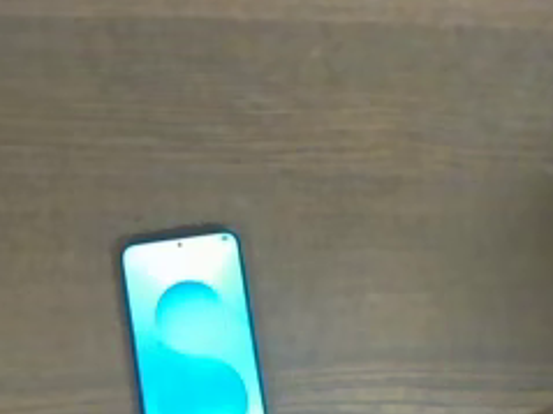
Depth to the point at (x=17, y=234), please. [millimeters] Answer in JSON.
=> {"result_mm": 456}
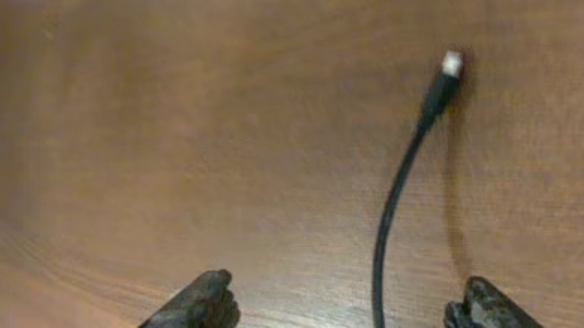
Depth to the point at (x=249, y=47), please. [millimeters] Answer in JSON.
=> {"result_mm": 287}
